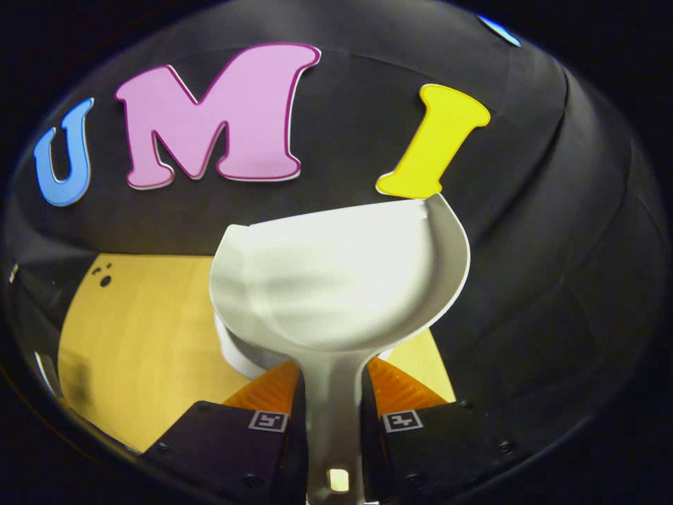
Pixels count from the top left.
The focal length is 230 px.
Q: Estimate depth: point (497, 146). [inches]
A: 11.0
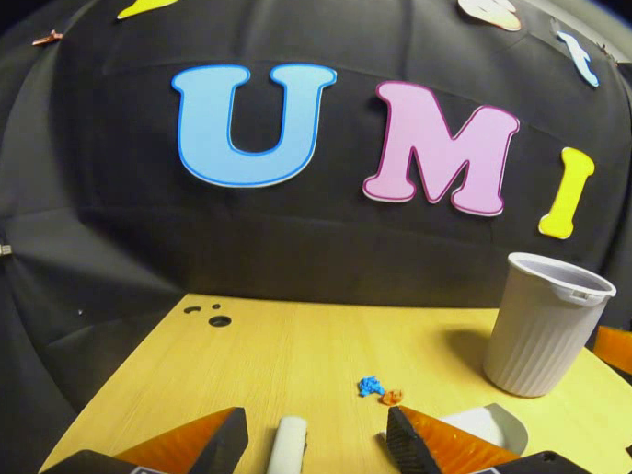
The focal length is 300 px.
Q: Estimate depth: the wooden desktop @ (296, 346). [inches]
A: 20.4
